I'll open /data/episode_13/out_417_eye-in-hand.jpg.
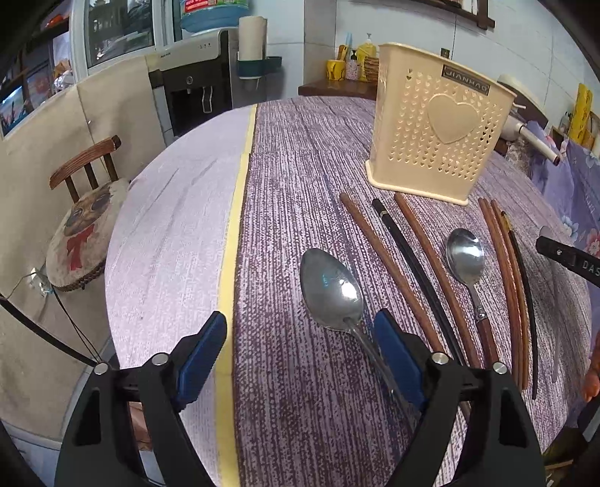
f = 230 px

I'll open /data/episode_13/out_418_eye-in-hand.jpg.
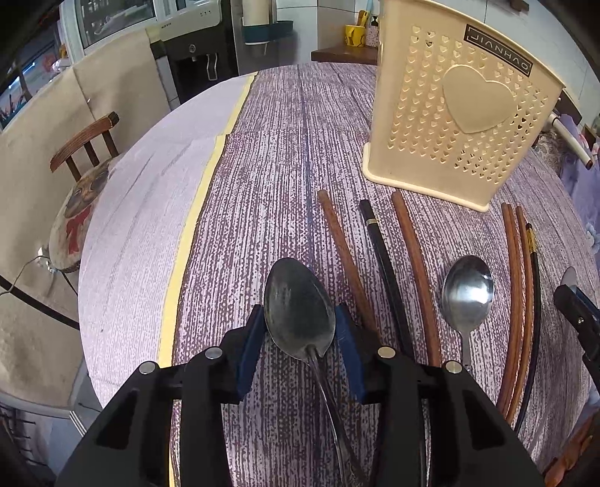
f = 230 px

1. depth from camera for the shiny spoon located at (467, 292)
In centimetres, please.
10.9 cm
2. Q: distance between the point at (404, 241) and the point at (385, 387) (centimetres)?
11.2 cm
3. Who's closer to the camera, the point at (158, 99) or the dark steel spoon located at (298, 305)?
the dark steel spoon located at (298, 305)
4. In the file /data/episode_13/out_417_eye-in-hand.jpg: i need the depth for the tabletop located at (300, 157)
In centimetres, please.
26.6 cm
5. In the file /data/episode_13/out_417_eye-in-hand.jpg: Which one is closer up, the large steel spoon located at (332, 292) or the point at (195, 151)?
the large steel spoon located at (332, 292)
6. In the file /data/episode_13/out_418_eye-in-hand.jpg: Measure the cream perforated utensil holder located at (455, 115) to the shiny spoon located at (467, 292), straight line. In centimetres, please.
11.4 cm
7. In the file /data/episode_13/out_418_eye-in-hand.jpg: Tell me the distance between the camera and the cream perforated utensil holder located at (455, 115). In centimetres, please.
10.6 cm
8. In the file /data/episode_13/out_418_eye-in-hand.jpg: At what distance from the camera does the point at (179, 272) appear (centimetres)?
14.2 cm
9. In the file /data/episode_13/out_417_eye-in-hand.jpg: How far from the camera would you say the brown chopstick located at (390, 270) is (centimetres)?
16.0 cm
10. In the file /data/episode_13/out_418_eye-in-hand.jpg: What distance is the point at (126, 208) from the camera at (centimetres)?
17.7 cm
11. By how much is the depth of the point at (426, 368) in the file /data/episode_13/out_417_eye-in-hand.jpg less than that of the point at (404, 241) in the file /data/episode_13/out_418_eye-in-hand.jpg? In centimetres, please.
8.4 cm
